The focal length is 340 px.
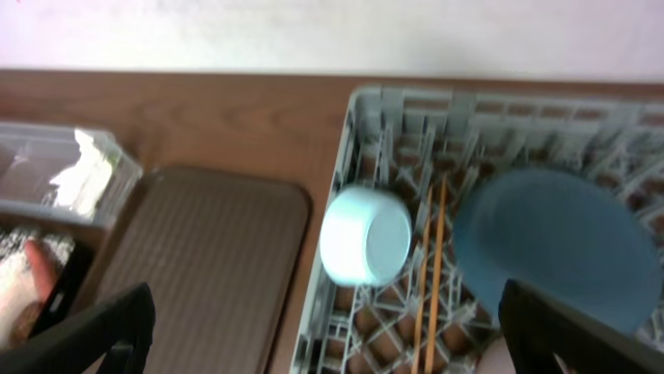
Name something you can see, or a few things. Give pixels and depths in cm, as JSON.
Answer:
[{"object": "grey dishwasher rack", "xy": [390, 112], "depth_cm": 49.4}, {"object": "dark-blue plate", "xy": [556, 244], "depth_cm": 33.5}, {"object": "white bowl", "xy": [365, 234], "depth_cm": 34.8}]

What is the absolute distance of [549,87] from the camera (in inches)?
21.39

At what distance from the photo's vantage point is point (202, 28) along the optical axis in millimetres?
580

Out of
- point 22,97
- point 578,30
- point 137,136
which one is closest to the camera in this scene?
point 578,30

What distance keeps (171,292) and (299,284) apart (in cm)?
18.5

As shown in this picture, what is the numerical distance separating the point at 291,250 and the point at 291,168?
0.138 meters

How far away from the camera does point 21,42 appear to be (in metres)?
0.691

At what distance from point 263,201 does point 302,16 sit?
0.970 feet

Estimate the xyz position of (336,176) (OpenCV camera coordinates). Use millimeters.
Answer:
(10, -11, 418)

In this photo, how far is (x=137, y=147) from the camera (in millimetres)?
614

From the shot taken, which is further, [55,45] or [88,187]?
[55,45]

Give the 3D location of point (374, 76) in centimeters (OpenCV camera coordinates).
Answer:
(8.2, -19.7, 60.9)

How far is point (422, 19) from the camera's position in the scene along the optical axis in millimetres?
495

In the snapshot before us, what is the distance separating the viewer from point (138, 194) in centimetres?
55.4

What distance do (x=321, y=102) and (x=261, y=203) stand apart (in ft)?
0.695

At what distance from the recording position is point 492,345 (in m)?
0.350

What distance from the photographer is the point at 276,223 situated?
19.76 inches

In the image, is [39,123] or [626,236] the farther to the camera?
[39,123]
